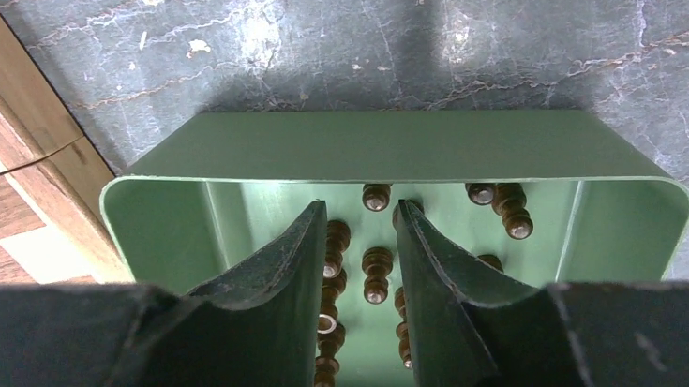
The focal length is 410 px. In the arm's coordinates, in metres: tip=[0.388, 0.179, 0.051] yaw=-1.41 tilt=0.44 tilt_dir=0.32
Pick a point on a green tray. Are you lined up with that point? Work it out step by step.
Green tray: at (209, 197)
Going straight down, the gripper lands at: (363, 194)
Gap right in the picture ≈ -0.076 m
Gap up in the picture ≈ -0.018 m
Picture right, in the arm's axes = (cos(yaw), sin(yaw)) = (cos(-1.41), sin(-1.41)) = (0.160, -0.987)
Picture up, in the arm's axes = (-sin(yaw), cos(yaw)) = (0.987, 0.160)
Move = gap right × picture right + gap up × picture up = -0.076 × (0.160, -0.987) + (-0.018) × (0.987, 0.160) = (-0.030, 0.072) m
New position = tip + move = (0.388, 0.179) + (-0.030, 0.072) = (0.358, 0.251) m
Length of the move = √((-0.030)² + 0.072²) = 0.078 m
Lined up (within 0.02 m)? 0.078 ≥ 0.02, so no
